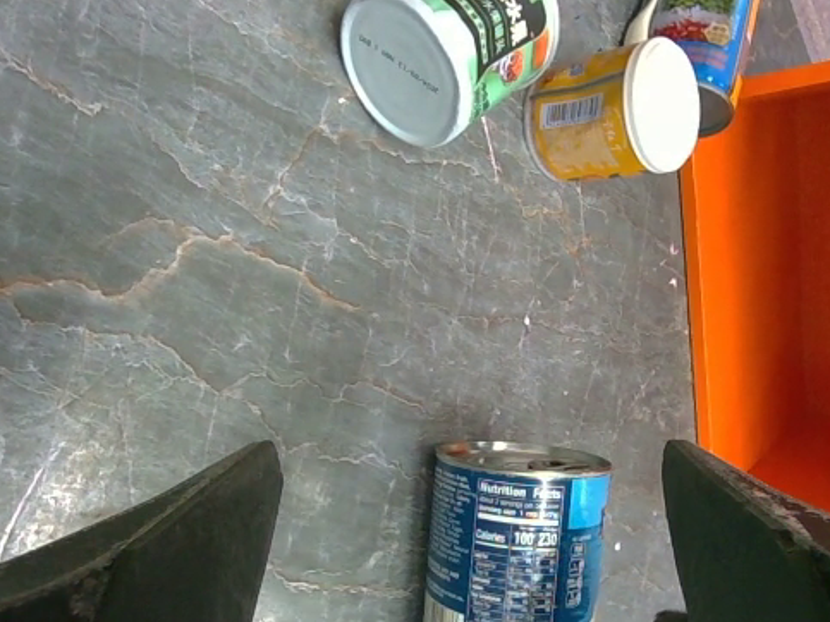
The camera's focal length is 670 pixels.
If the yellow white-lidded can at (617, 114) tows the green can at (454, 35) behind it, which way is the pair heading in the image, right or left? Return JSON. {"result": "right"}
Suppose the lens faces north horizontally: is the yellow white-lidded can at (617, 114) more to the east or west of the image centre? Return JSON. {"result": "east"}
